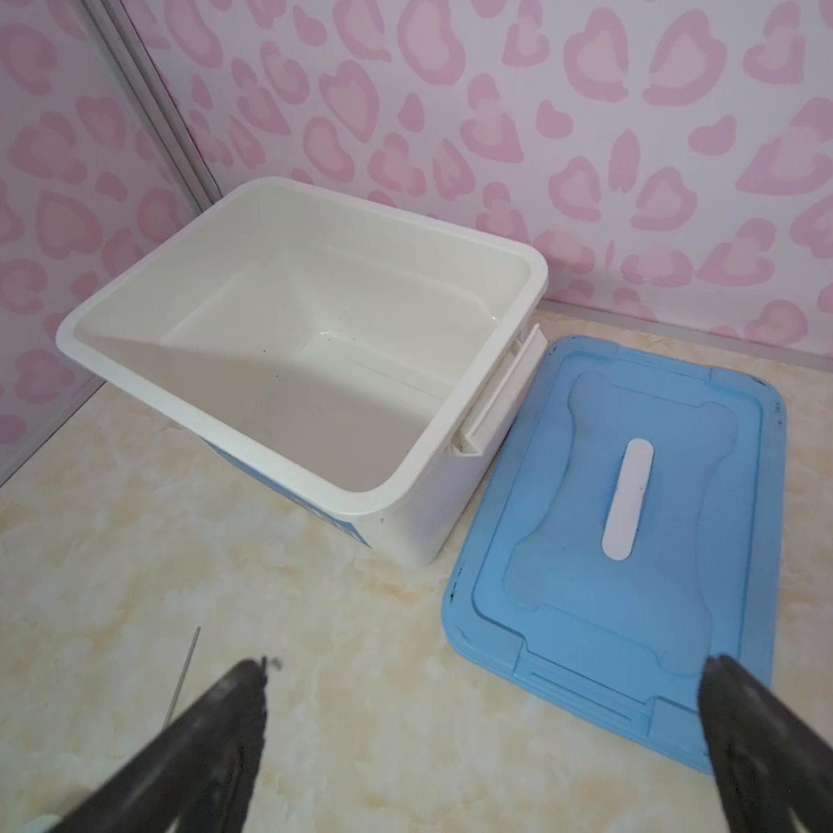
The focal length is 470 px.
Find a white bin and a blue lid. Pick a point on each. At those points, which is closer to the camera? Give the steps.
White bin: at (315, 327), depth ≈ 55.0 cm
Blue lid: at (602, 632), depth ≈ 35.4 cm
Compare the depths: 35.4 < 55.0
Answer: blue lid
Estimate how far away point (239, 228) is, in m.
0.451
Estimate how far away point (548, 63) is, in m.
0.418
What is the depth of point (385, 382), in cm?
52.0
